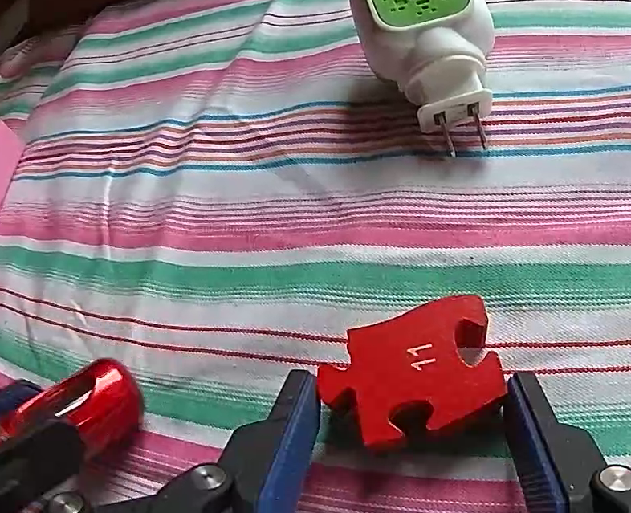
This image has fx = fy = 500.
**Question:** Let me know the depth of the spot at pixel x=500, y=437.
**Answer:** 11.4 cm.

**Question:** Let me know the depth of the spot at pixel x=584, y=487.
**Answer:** 6.7 cm.

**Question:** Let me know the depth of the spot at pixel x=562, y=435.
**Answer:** 8.3 cm.

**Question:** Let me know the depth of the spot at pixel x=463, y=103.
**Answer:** 15.7 cm.

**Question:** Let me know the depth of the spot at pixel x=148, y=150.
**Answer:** 22.9 cm.

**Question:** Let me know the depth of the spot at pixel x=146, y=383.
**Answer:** 16.2 cm.

